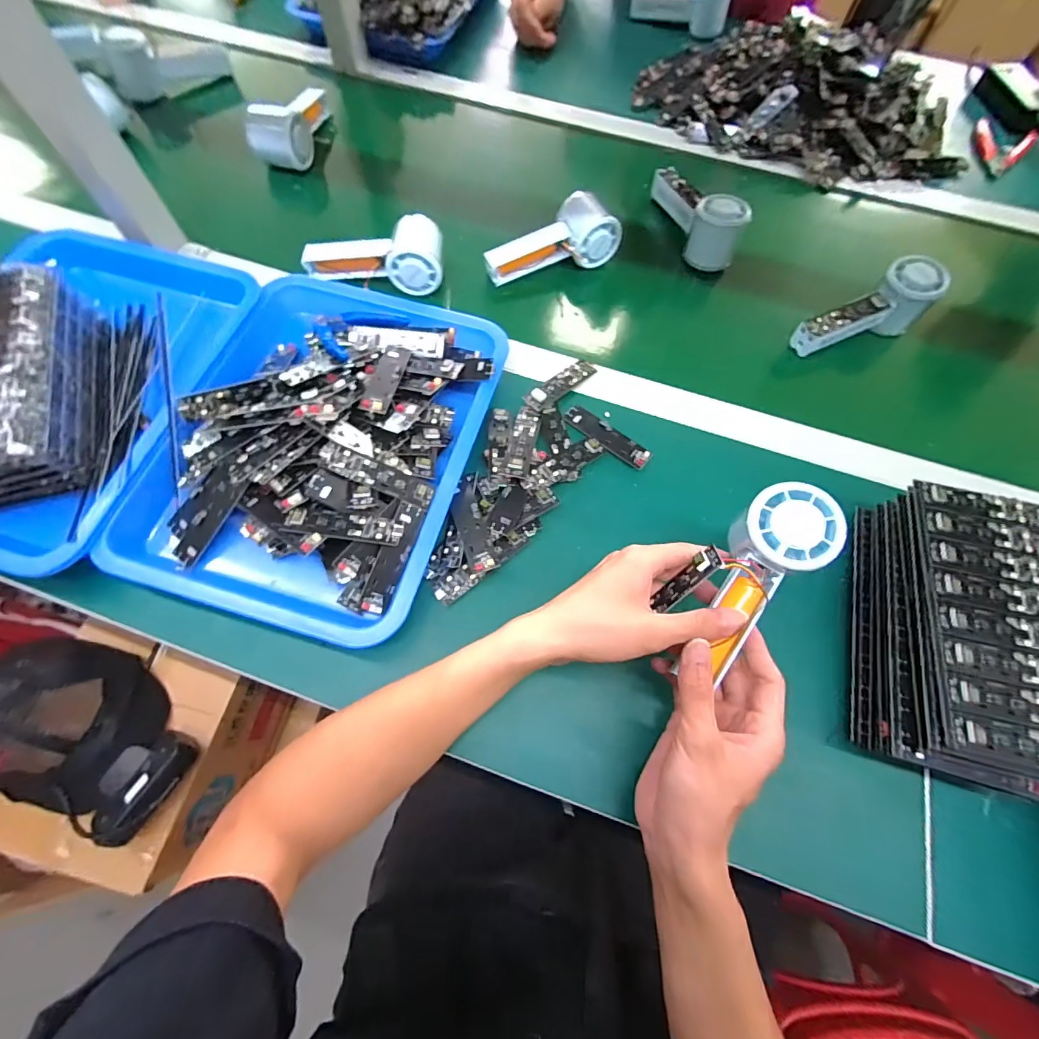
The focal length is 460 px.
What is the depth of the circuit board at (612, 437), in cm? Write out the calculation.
Endpoints: (567, 410), (645, 464)
Real span ≈ 9.2 cm
Span in the image = √((645 − 567)² + (464 − 410)²) = 95 px
Depth = focal length × real span / span in the image = 460 × 9.2 / 95 = 44.5 cm
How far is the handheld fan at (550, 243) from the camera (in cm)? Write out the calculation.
Endpoints: (496, 287), (607, 210)
Real span ≈ 15.4 cm
Span in the image = √((607 − 496)² + (287 − 210)²) = 135 px
Depth = focal length × real span / span in the image = 460 × 15.4 / 135 = 52.5 cm
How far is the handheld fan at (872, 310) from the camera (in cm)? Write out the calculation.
Endpoints: (799, 357), (941, 264)
Real span ≈ 18.3 cm
Span in the image = √((941 − 799)² + (357 − 264)²) = 170 px
Depth = focal length × real span / span in the image = 460 × 18.3 / 170 = 49.5 cm
